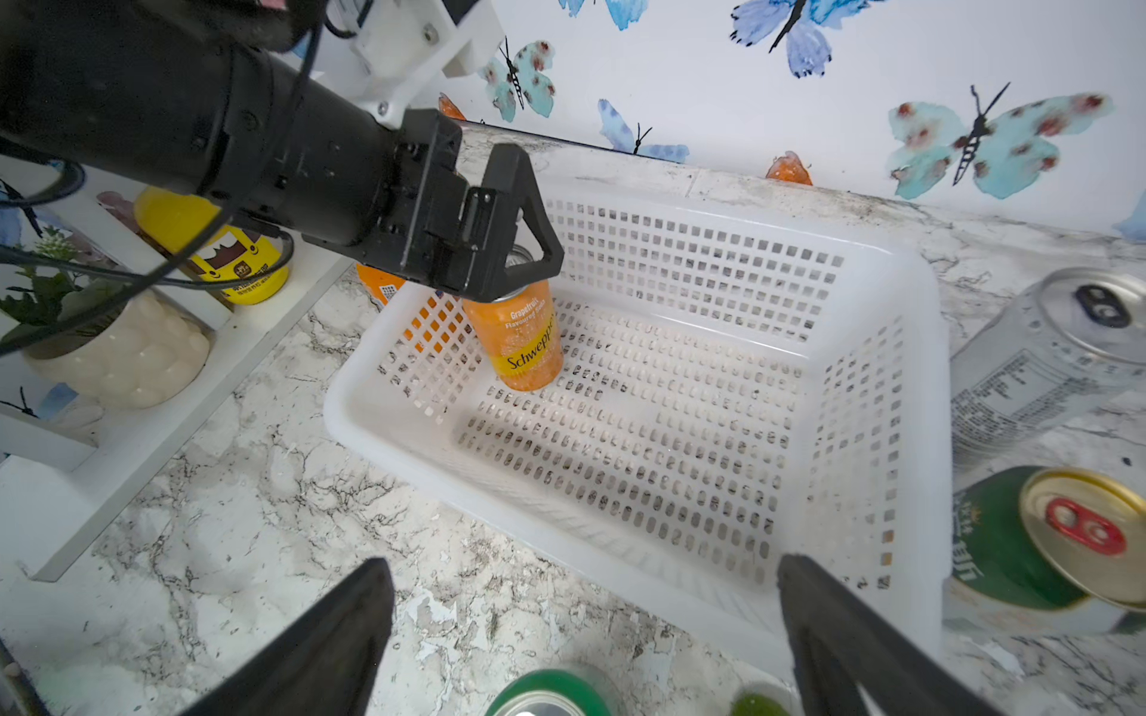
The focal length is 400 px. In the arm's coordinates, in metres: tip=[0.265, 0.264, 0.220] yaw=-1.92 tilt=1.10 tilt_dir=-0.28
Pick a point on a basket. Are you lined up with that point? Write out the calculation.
Basket: pixel (738, 428)
Where the gripper would land if lowered vertically: (615, 641)
Error right in the image ≈ 0.106 m
Error up in the image ≈ 0.135 m
Image right, in the arm's axes = (cos(yaw), sin(yaw)) = (cos(-1.92), sin(-1.92)) = (-0.342, -0.940)
Image up, in the arm's axes = (-sin(yaw), cos(yaw)) = (0.940, -0.342)
Move = error right * image right + error up * image up = 0.106 * (-0.342, -0.940) + 0.135 * (0.940, -0.342) = (0.091, -0.146) m
New position = tip + move = (0.265, 0.264) + (0.091, -0.146) = (0.356, 0.118) m
Distance to move = sqrt(0.091^2 + (-0.146)^2) = 0.172 m
Lined up (within 0.02 m)? 0.172 >= 0.02, so no
